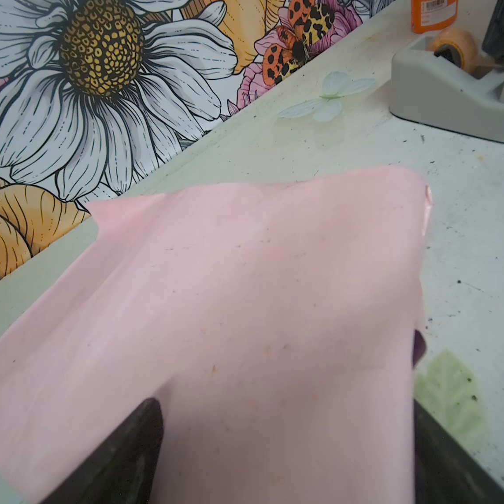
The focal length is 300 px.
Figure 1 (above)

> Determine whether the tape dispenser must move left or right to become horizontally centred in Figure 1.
left
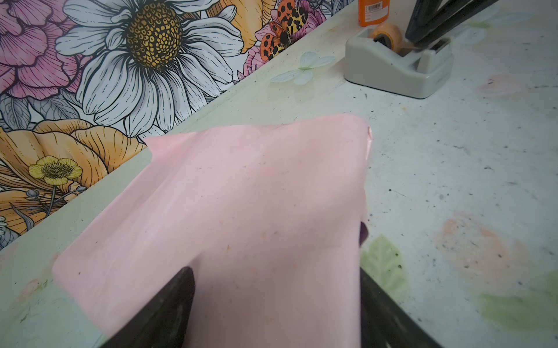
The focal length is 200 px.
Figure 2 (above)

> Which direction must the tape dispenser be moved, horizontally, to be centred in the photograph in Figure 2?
left
